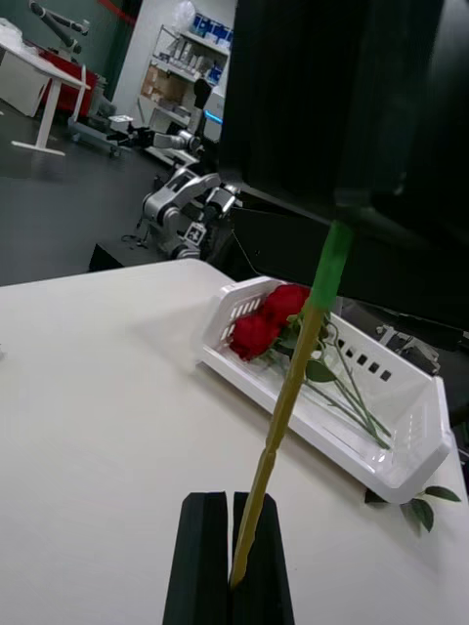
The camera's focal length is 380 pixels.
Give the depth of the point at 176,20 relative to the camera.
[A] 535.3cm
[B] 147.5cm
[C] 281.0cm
[A]
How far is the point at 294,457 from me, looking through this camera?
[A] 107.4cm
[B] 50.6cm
[B]
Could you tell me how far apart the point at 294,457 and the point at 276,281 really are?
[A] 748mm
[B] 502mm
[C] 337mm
[C]
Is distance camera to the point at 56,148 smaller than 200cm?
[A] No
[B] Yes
[A]
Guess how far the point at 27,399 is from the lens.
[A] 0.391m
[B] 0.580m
[A]
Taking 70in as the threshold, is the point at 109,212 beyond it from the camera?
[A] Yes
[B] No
[A]
